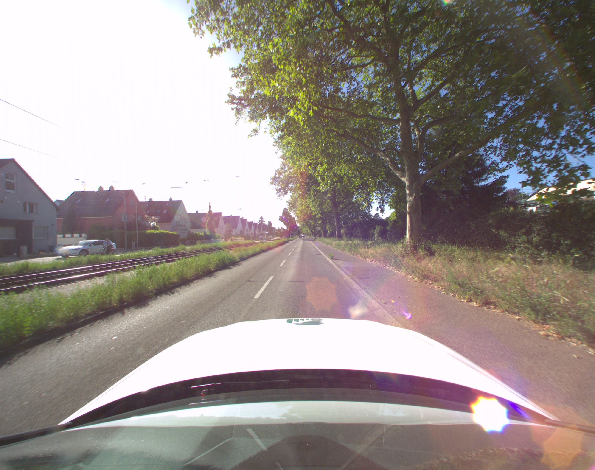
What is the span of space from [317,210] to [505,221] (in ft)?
91.5

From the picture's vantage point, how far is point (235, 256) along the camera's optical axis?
511 inches

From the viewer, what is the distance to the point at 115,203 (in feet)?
122

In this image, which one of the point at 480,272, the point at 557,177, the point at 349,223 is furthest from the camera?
the point at 349,223

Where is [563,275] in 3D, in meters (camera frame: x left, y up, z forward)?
(-5.01, -0.80, 4.27)

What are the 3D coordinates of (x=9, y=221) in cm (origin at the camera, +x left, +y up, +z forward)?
(3035, 125, 2309)

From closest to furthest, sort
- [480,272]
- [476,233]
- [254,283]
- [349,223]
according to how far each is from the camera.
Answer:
[480,272] < [254,283] < [476,233] < [349,223]

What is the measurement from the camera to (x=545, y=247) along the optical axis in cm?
906

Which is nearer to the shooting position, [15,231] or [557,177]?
[557,177]

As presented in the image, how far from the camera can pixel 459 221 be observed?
14.1 metres

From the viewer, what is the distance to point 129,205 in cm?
3930

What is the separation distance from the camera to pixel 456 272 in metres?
6.06

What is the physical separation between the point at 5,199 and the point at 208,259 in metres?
28.6

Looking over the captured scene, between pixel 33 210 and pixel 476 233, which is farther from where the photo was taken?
pixel 33 210

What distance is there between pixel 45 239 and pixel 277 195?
28.0m

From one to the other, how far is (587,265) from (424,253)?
389 cm

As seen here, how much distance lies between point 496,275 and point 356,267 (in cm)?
555

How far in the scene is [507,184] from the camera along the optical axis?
16179mm

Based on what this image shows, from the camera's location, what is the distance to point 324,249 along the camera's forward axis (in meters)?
22.8

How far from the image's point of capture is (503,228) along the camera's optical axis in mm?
10971

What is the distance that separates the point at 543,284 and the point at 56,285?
46.1 feet

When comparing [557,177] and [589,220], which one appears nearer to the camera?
[557,177]

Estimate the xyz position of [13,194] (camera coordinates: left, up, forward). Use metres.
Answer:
(30.53, 4.12, 23.58)
